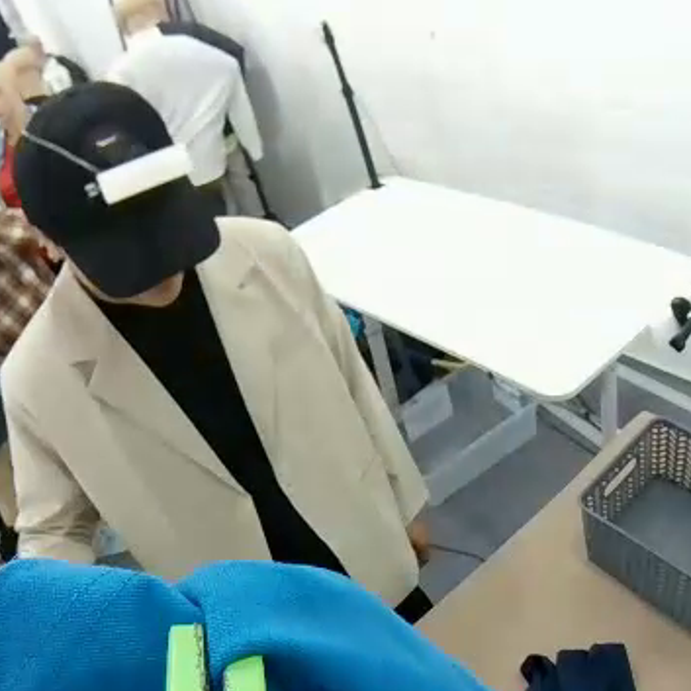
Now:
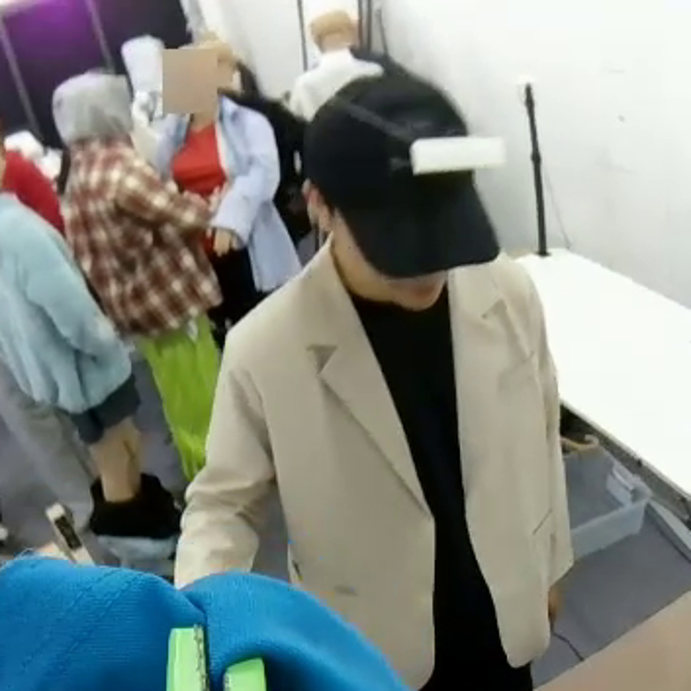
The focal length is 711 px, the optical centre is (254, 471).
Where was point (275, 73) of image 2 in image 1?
[100, 57]
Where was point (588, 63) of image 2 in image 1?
out of view
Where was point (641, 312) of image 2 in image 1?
[479, 221]
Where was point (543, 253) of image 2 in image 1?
[375, 185]
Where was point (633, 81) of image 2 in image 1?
out of view
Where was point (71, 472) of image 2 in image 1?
out of view
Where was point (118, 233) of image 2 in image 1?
out of view
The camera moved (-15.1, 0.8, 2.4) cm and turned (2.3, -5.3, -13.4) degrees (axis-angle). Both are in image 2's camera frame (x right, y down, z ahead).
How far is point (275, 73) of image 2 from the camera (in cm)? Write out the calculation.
In image 1: (100, 57)
Lens distortion: too large to triangulate
Estimated depth: about 457.6 cm
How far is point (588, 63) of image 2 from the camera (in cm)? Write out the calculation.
In image 1: out of view, so can't triangulate
Estimated depth: about 204.8 cm
